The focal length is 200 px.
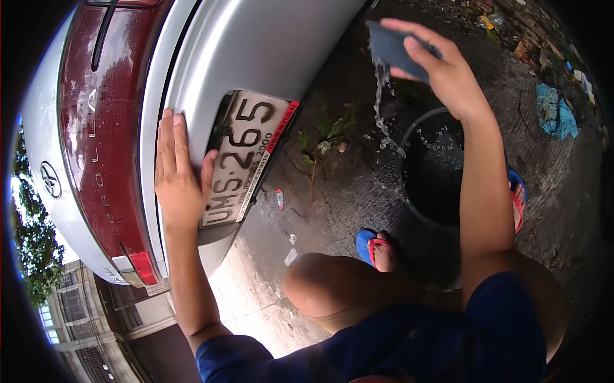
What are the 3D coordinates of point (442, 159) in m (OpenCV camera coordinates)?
(0.355, -0.097, 0.456)

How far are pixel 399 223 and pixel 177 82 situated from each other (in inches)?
29.04

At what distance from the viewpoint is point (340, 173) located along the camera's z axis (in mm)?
801

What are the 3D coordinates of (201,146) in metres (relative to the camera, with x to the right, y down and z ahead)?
(-0.164, -0.070, 0.248)

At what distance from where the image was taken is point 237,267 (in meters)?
1.57

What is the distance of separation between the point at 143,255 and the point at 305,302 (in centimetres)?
48.5

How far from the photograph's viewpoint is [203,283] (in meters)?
0.29

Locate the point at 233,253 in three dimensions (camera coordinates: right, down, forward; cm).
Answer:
(-71.1, 51.7, 159.4)

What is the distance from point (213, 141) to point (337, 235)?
656 mm

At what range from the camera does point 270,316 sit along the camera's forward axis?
131.0 cm

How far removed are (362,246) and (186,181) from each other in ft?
2.17

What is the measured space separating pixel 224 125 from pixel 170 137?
0.11 m

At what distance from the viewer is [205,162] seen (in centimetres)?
27.0

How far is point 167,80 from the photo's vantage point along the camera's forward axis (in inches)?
7.30

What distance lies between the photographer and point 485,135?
0.515 feet

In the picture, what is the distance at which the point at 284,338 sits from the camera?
1222 mm

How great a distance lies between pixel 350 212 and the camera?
79.0cm

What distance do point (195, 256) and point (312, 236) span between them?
0.71 metres
